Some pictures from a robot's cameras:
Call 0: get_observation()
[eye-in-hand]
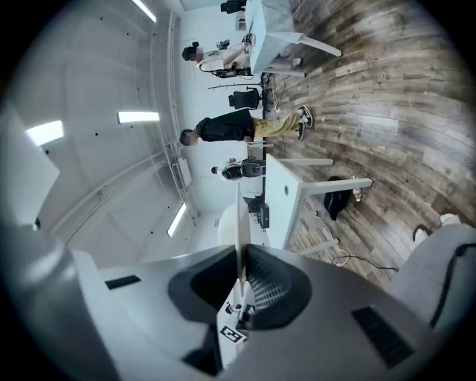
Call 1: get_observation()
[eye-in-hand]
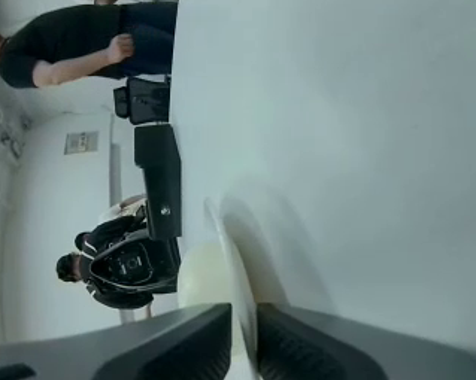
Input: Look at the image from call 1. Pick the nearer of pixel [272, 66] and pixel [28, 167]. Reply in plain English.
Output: pixel [272, 66]
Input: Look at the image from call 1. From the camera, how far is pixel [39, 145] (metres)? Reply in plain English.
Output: Depth: 2.85 m.
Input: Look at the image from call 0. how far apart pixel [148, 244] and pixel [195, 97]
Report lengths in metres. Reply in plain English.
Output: 4.33 m or so.
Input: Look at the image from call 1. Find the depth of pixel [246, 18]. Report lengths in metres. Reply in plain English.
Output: Looks like 0.10 m.
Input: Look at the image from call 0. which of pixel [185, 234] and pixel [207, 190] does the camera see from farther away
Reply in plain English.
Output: My answer is pixel [207, 190].
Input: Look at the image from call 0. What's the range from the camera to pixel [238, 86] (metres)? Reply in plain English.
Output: Depth: 2.62 m.
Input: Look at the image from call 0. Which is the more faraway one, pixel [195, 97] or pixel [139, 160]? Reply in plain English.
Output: Pixel [195, 97].
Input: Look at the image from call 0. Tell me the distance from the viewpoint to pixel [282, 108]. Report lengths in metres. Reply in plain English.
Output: Approximately 1.95 m.
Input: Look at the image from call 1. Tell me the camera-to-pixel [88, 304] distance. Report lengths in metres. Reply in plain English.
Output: I'd estimate 2.25 m.
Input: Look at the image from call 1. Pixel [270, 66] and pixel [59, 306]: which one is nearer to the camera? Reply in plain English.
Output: Looks like pixel [270, 66].
